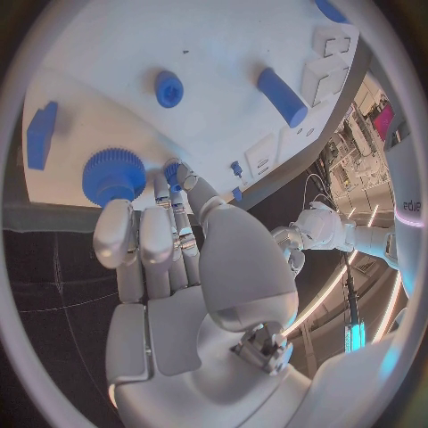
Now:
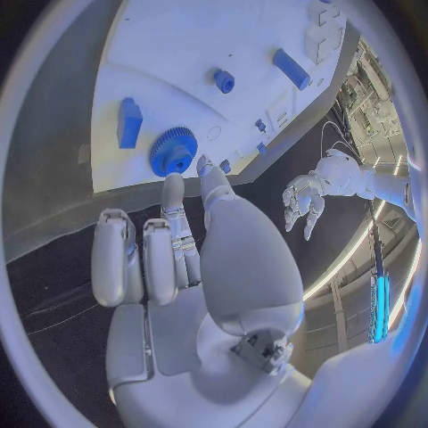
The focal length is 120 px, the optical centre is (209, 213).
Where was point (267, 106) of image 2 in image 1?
[247, 147]
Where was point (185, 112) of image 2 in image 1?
[126, 131]
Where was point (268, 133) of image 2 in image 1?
[245, 178]
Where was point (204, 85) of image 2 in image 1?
[143, 93]
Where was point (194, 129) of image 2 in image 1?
[142, 156]
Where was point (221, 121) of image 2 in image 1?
[182, 153]
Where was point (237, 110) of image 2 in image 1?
[203, 142]
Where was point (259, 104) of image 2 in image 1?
[236, 142]
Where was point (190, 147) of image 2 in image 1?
[133, 178]
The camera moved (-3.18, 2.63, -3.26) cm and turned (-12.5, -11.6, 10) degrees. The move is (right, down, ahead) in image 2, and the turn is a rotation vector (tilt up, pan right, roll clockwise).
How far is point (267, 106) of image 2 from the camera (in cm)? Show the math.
In image 1: (247, 147)
Lens distortion: too large to triangulate
Depth ≈ 15.8 cm
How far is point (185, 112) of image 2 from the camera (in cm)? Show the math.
In image 1: (126, 131)
Lens distortion: too large to triangulate
Depth ≈ 10.1 cm
